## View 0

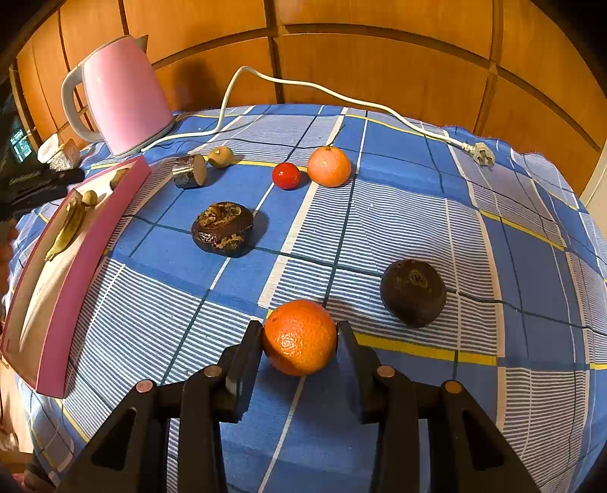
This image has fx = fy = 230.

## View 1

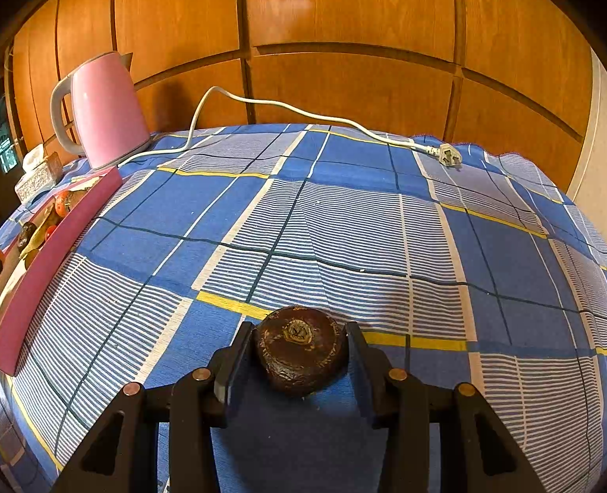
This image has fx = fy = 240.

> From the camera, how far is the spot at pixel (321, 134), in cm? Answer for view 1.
33.8 cm.
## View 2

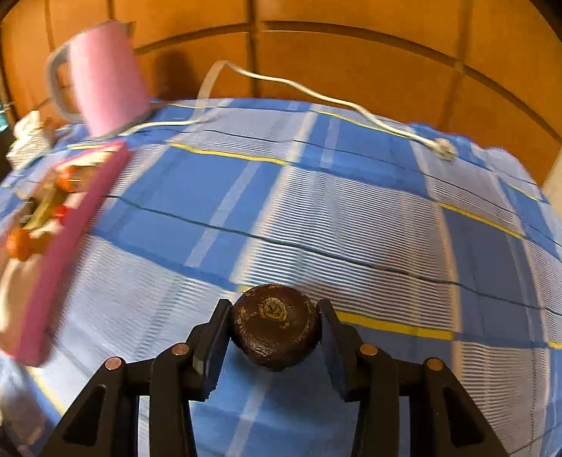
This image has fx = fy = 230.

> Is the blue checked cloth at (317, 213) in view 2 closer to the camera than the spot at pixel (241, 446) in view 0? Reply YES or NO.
NO.
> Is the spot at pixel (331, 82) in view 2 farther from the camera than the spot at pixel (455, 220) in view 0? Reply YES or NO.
YES.
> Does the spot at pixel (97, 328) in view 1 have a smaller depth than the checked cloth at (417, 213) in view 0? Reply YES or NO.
YES.
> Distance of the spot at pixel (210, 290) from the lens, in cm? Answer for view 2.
15.1 cm.
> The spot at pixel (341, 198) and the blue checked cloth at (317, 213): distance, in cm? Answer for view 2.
3.4 cm.
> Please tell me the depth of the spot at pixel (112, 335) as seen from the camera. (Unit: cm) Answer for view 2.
11.8 cm.
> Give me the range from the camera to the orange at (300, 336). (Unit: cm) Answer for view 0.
10.0 cm.
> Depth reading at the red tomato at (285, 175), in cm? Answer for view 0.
19.7 cm.
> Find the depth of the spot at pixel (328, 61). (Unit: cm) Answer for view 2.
33.5 cm.
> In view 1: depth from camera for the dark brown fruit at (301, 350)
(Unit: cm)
9.4 cm.
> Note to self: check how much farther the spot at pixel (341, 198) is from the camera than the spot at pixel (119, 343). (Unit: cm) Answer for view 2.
10.2 cm.
